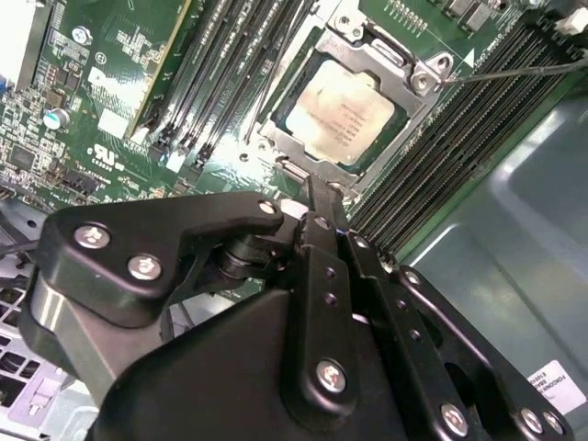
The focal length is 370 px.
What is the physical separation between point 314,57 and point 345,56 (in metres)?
0.015

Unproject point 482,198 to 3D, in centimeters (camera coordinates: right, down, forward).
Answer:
(10.6, -1.1, 20.2)

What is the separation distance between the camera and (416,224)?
8.61 inches

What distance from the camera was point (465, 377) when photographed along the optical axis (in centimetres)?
9.9

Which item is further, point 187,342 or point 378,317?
point 378,317

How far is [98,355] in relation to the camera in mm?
63

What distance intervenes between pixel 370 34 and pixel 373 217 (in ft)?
0.324

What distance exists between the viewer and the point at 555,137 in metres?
0.185

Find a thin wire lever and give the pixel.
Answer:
(514,69)

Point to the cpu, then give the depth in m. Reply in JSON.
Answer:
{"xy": [341, 116], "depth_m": 0.180}

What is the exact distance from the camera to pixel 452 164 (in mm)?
200

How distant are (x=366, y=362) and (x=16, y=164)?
217mm

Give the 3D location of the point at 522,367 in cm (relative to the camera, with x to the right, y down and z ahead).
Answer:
(8.9, 5.8, 14.0)

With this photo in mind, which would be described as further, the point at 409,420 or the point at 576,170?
the point at 576,170

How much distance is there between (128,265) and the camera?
70 millimetres

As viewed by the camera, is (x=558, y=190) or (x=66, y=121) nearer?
(x=558, y=190)

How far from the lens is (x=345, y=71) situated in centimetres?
17.0

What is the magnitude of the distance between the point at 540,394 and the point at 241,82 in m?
0.167

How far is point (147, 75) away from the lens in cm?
17.8
